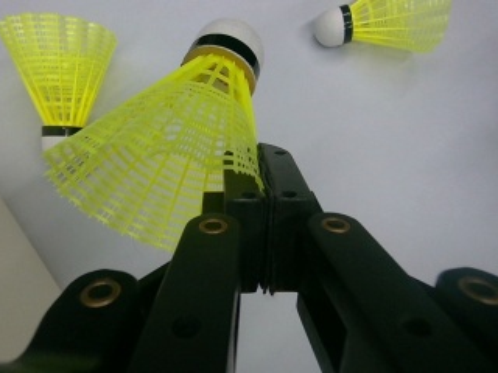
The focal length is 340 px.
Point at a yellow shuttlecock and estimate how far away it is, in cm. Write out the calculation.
Position in the image: (59, 45)
Edge pixels: (24, 83), (114, 48)
Span in the image = sqrt((114 - 24)^2 + (83 - 48)^2) = 97 px
True span ≈ 5.5 cm
Depth = focal length * true span / span in the image = 340 * 5.5 / 97 = 19.3 cm
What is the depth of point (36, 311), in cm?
19.0
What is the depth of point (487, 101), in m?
0.270
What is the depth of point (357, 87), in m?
0.258
